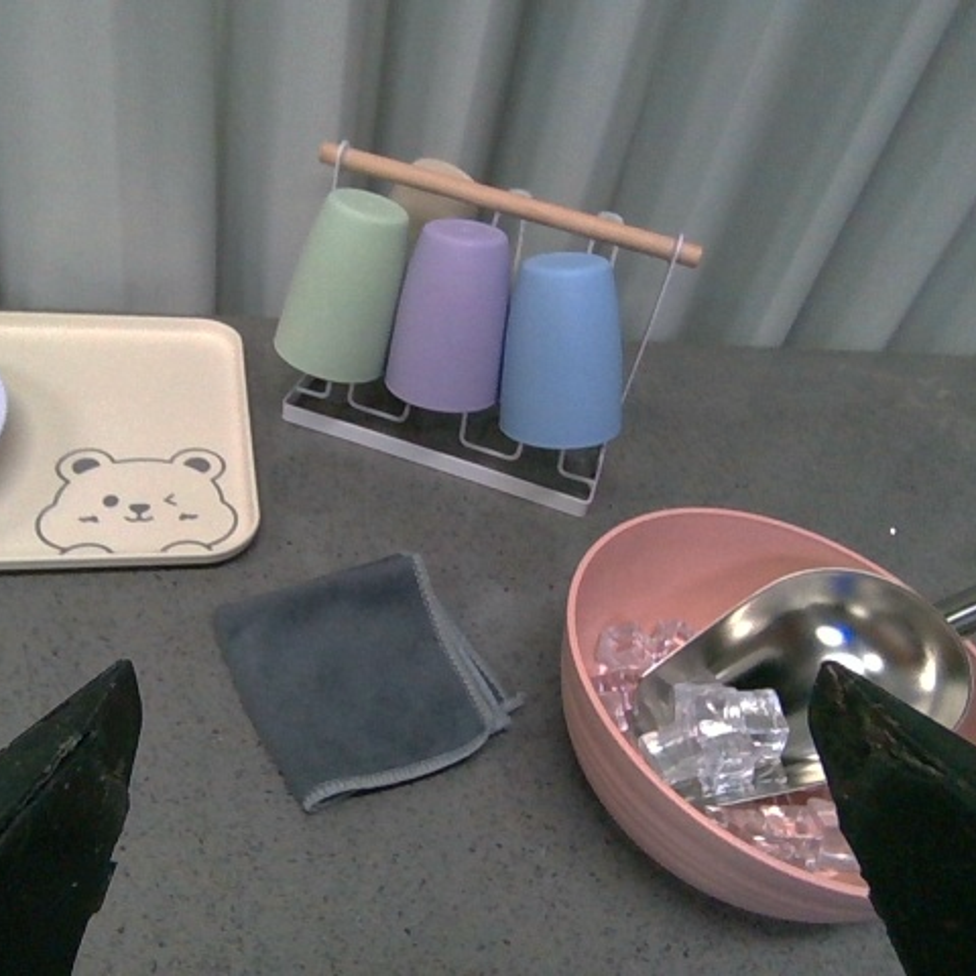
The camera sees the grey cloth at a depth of 41.9 centimeters.
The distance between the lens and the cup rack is 51.9 centimeters.
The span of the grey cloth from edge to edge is 12.3 centimeters.
